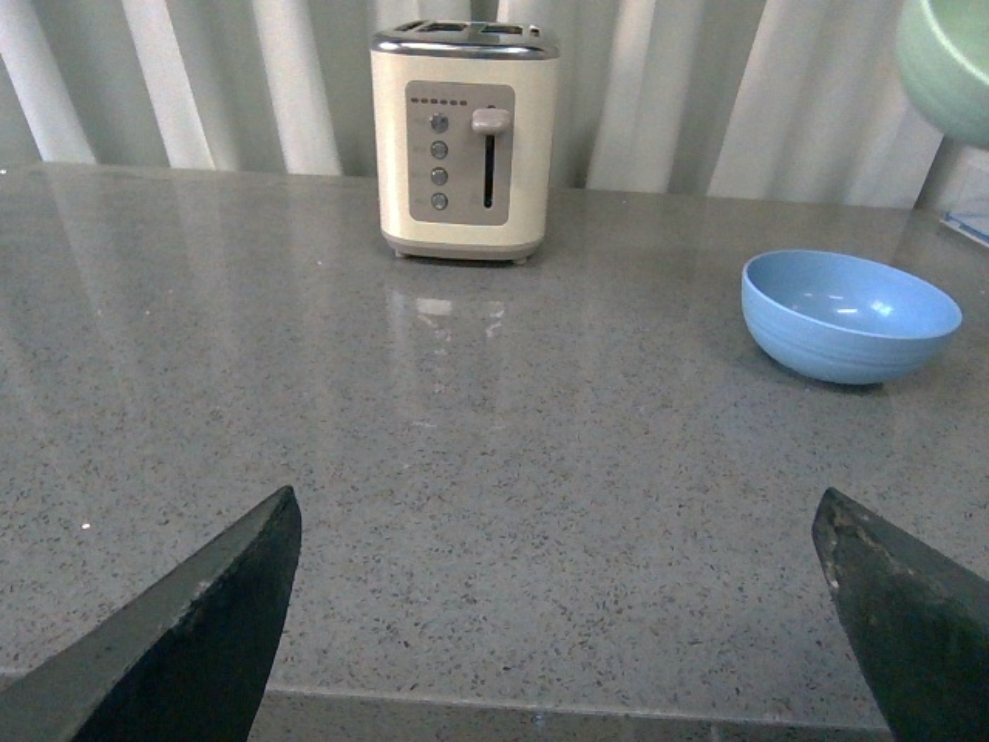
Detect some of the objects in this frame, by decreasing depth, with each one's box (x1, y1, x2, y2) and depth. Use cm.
1. cream toaster: [371, 20, 559, 263], 47.0 cm
2. blue bowl: [742, 250, 963, 385], 46.0 cm

